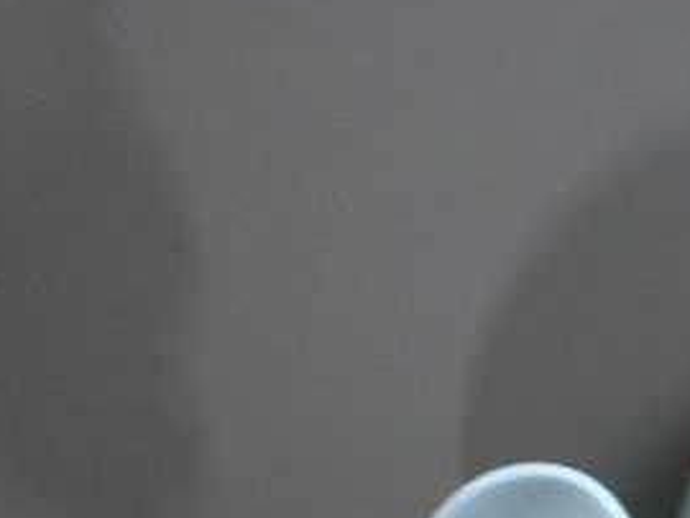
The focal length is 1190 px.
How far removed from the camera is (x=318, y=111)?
230 millimetres

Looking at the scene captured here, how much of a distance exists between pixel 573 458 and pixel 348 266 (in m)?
0.06

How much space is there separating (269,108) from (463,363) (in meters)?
0.06

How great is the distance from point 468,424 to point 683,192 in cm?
6.5

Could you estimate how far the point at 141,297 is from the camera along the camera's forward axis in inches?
9.07

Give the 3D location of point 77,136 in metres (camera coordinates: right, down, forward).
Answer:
(-0.049, -0.023, 0.226)

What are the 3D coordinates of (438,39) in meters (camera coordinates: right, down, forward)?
(0.018, -0.043, 0.230)

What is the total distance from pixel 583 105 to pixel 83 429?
117 mm

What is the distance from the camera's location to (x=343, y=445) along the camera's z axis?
0.24m

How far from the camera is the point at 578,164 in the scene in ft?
0.78

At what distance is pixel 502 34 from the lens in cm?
23.2

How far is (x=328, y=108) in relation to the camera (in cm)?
23.0

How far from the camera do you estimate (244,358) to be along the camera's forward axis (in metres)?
0.23

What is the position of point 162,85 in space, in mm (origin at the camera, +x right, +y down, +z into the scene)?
(-34, -32, 226)

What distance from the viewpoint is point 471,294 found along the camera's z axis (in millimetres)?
237

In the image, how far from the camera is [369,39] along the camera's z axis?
22.9 cm

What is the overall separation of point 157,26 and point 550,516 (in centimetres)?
12.3

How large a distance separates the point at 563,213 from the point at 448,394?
0.142 feet
